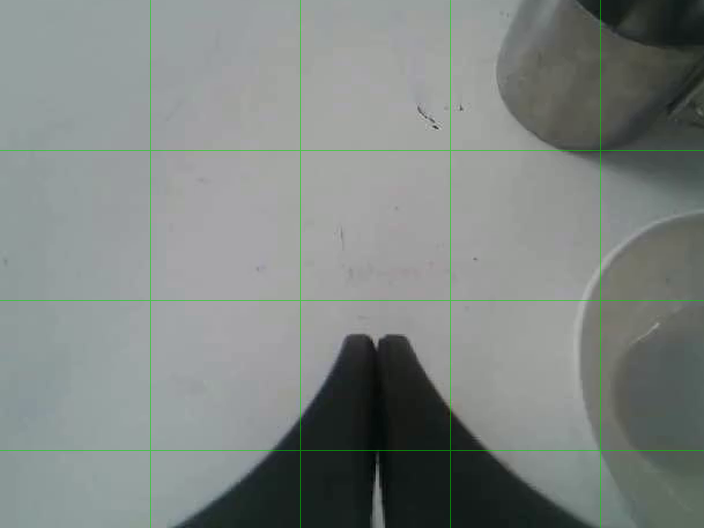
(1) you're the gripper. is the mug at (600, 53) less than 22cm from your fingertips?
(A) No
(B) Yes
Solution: (B)
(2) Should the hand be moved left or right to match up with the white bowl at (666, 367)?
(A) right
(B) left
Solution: (A)
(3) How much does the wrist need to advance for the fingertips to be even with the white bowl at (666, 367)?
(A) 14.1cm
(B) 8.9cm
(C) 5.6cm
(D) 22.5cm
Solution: (B)
